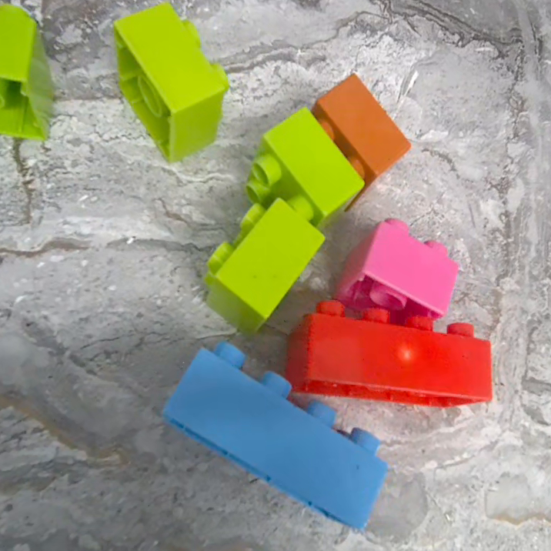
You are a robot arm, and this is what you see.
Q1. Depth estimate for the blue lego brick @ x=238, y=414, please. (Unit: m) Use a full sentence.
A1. The distance from the camera to the blue lego brick @ x=238, y=414 is 0.142 meters.

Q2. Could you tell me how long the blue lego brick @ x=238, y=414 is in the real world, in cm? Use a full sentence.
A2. Measured along its longest side, the blue lego brick @ x=238, y=414 is about 6.3 centimeters.

